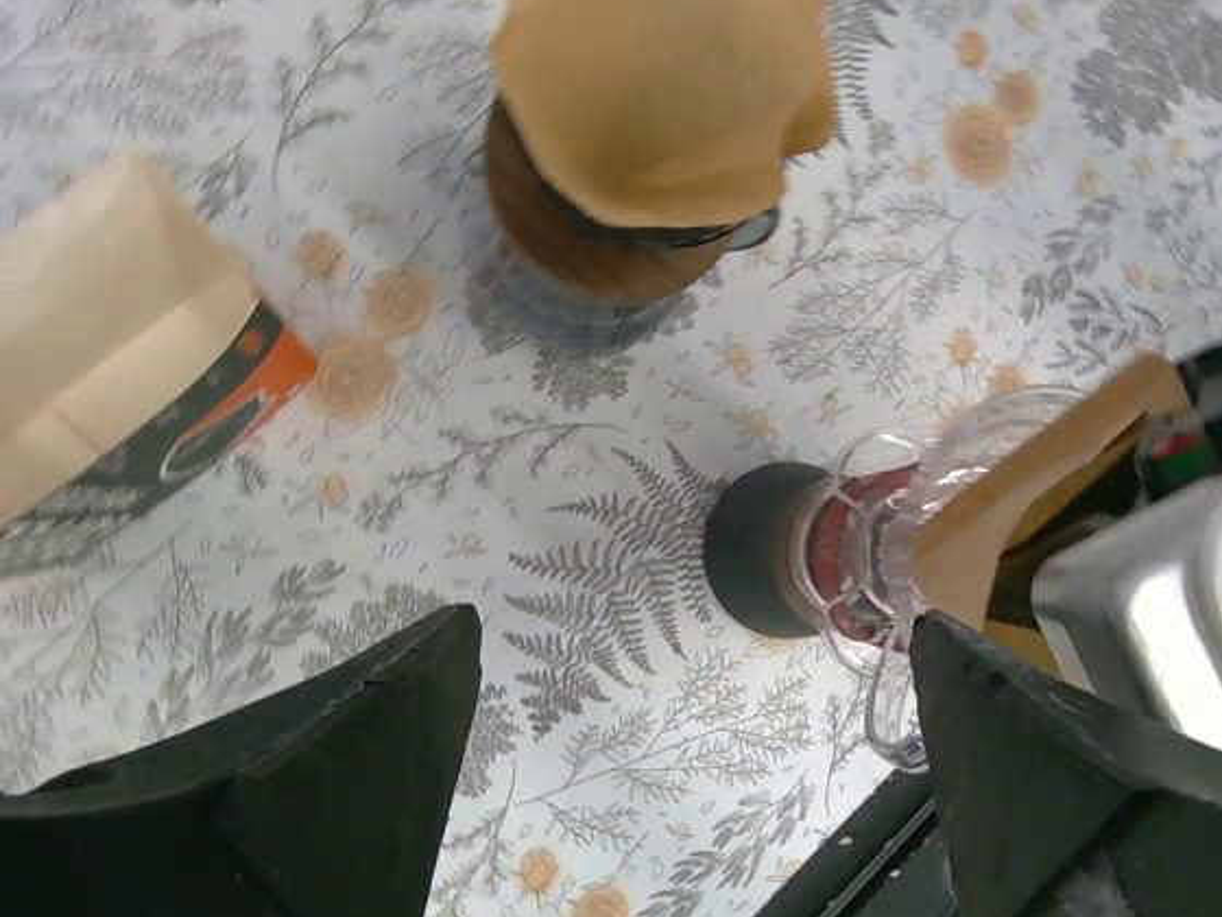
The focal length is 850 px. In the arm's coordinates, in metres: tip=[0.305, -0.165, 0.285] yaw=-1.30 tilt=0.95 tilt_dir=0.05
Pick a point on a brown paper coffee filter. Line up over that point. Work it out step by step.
Brown paper coffee filter: at (662, 101)
Going straight down, the gripper lands at: (528, 581)
Error right in the image ≈ 0.029 m
Error up in the image ≈ 0.172 m
Image right, in the arm's axes = (cos(yaw), sin(yaw)) = (cos(-1.30), sin(-1.30)) = (0.267, -0.964)
Image up, in the arm's axes = (-sin(yaw), cos(yaw)) = (0.964, 0.267)
Move = error right · image right + error up · image up = 0.029 · (0.267, -0.964) + 0.172 · (0.964, 0.267) = (0.174, 0.018) m
Goal = tip + move = (0.305, -0.165) + (0.174, 0.018) = (0.479, -0.147) m
Distance to move = √(0.174² + 0.018²) = 0.175 m
Lined up before moving (within 0.02 m)? 0.175 ≥ 0.02, so no
